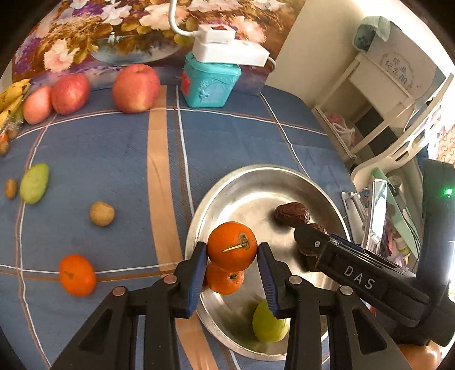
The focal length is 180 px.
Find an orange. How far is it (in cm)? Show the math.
Position in the image: (231, 234)
Opposite edges: (211, 232), (253, 260)
Apparent span = √((253 − 211)² + (260 − 232)²) = 50 px
Real span ≈ 3.4 cm
Depth = focal length × real span ÷ apparent span = 180 × 3.4 ÷ 50 = 12.2 cm
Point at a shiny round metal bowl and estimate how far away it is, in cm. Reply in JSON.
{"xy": [247, 197], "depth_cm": 21.3}
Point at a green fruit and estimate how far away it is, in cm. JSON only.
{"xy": [267, 328], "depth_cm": 12.9}
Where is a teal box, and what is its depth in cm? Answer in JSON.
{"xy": [207, 84], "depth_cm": 22.0}
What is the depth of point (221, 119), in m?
0.263
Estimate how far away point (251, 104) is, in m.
0.322
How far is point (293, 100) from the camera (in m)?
0.419
